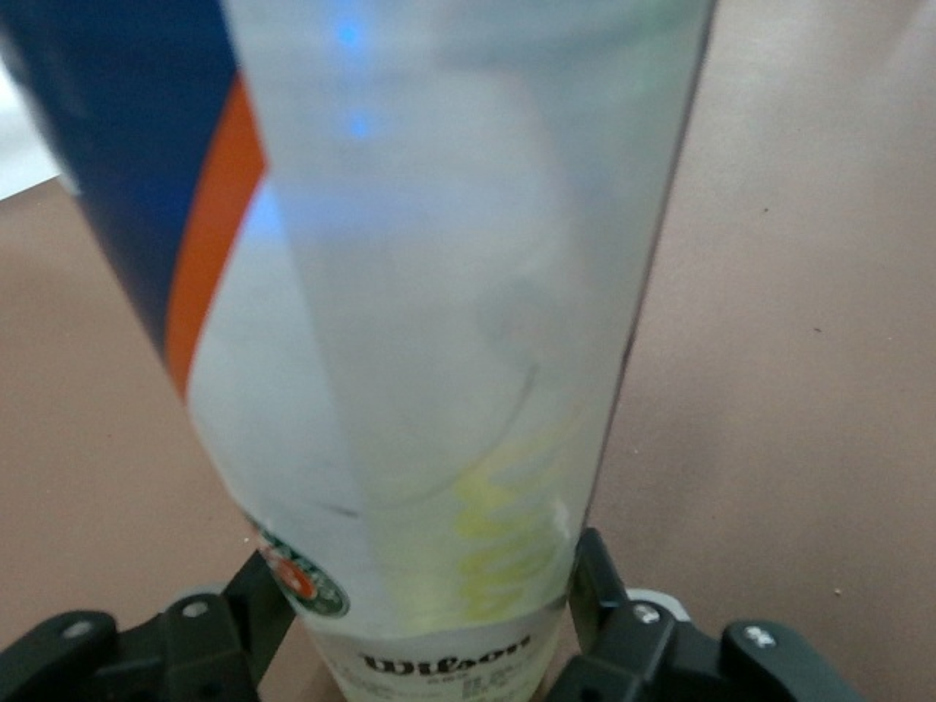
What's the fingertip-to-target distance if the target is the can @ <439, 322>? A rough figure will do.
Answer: 12 cm
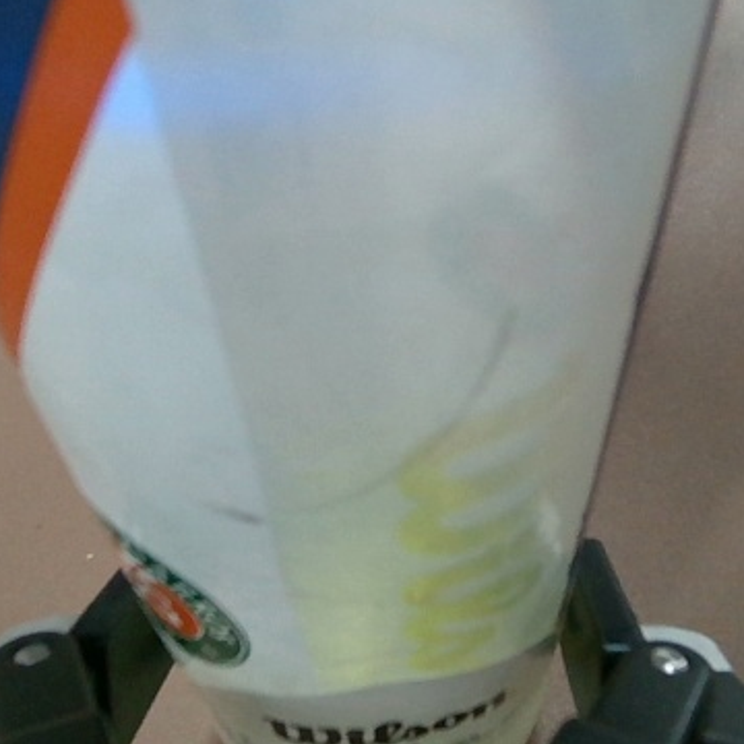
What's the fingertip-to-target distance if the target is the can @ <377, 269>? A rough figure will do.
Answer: 11 cm
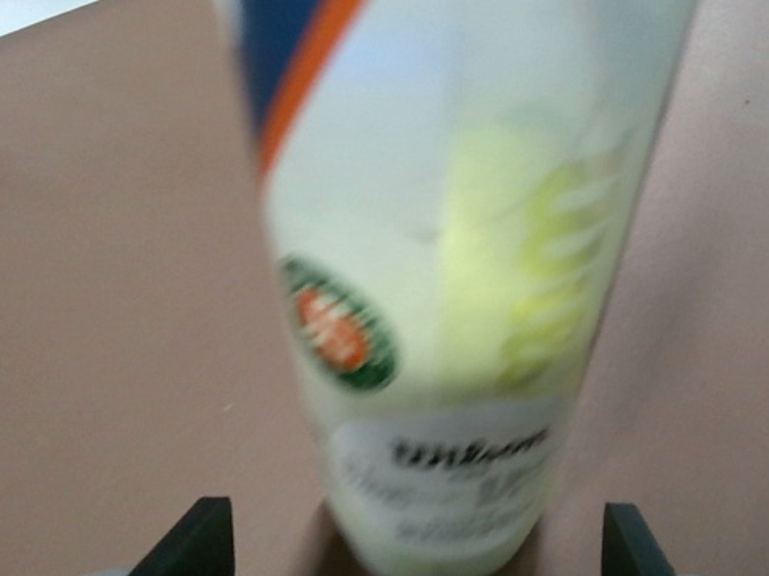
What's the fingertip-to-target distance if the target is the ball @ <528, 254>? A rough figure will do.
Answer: 10 cm
